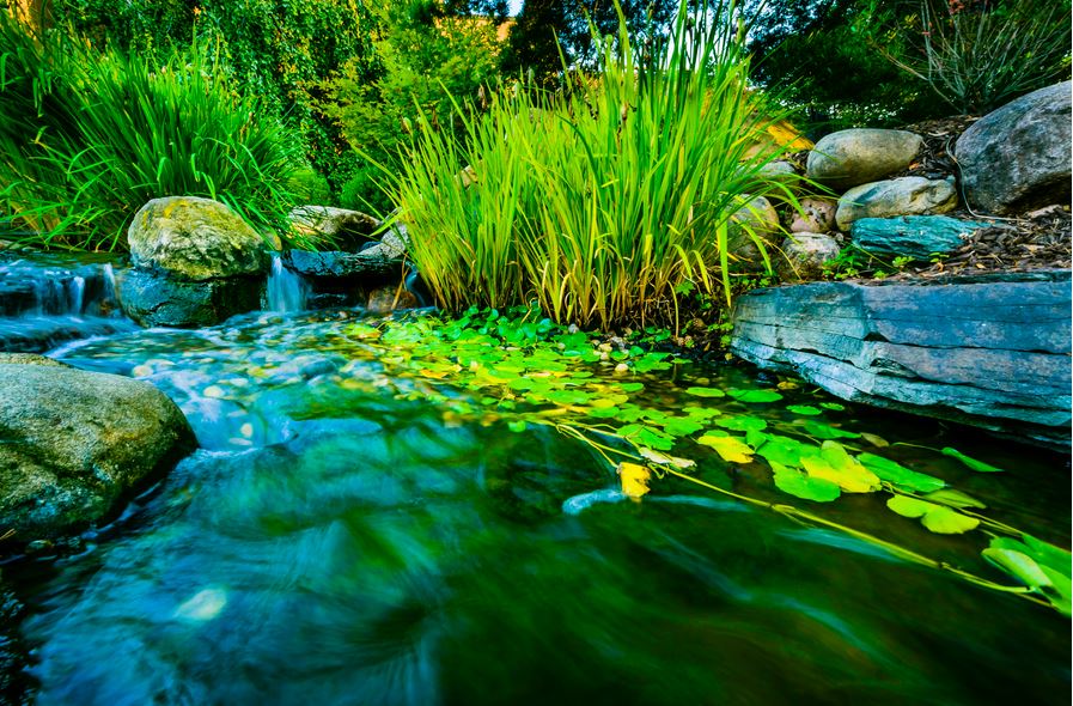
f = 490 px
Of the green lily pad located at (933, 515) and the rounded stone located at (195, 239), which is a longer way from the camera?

The rounded stone is the more distant one.

